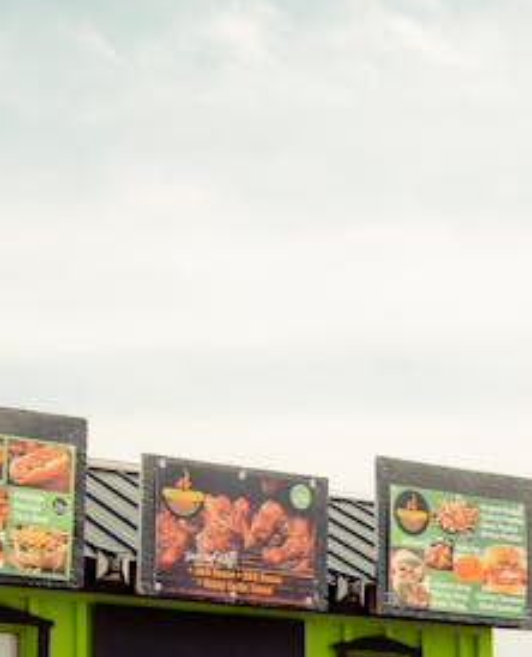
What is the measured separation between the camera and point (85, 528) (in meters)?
12.6

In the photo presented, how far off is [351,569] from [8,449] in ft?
10.2

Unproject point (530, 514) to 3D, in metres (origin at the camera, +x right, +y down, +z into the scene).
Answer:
(1.87, 1.32, 14.64)

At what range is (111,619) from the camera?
501 inches

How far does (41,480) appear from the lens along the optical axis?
1223 cm

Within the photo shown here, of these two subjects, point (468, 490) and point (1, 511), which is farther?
point (468, 490)

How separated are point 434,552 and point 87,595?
259 cm

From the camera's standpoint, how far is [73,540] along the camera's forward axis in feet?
40.3

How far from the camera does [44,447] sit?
1231 centimetres

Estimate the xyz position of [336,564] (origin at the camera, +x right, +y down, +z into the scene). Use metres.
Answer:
(0.49, 1.63, 14.22)

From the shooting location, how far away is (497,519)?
14404mm

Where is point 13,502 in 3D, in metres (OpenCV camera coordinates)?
(-1.49, 1.02, 12.08)

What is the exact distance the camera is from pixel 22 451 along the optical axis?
12.2 meters

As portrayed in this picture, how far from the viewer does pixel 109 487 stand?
14.3 meters

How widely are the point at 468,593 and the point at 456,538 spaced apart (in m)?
0.39

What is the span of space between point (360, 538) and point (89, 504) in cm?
233

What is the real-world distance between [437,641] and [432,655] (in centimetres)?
11

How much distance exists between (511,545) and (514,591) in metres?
0.32

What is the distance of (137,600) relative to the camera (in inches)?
507
